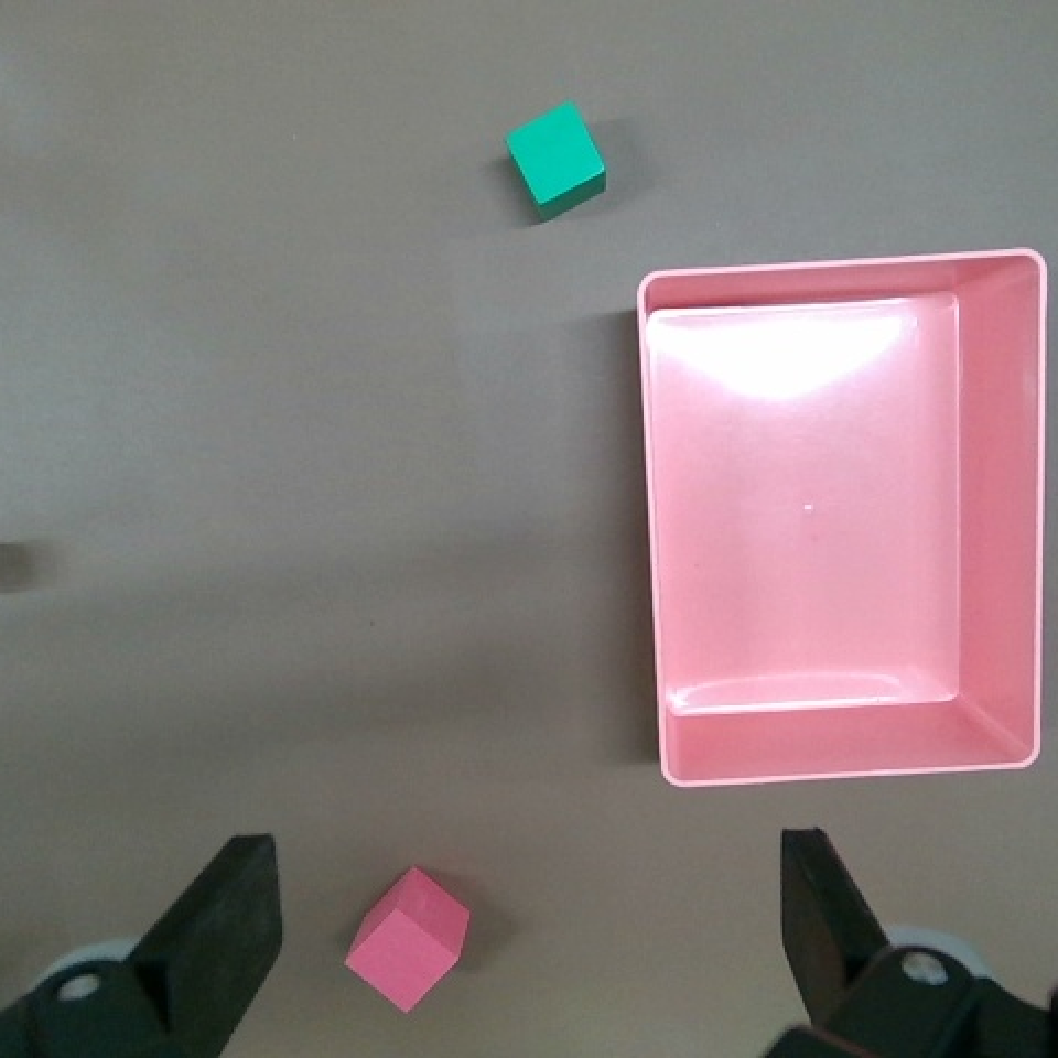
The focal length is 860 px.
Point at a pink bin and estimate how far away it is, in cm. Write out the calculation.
Pixel: (843, 408)
Endpoints: (651, 527), (1041, 508)
Span in the image = √((1041 − 651)² + (527 − 508)²) = 390 px
Physical span ≈ 25.5 cm
Depth = focal length × physical span / span in the image = 860 × 25.5 / 390 = 56.2 cm
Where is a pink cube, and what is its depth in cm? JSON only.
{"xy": [408, 946], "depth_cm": 60.6}
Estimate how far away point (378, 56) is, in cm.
58.1
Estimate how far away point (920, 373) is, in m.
0.602
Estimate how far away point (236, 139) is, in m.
0.591
